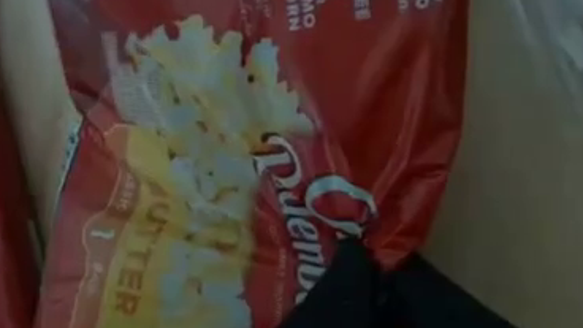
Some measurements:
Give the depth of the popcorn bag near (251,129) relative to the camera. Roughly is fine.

109 millimetres

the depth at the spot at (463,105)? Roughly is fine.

97 millimetres

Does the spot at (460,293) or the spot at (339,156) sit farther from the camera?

the spot at (339,156)

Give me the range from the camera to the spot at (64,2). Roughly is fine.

131 millimetres

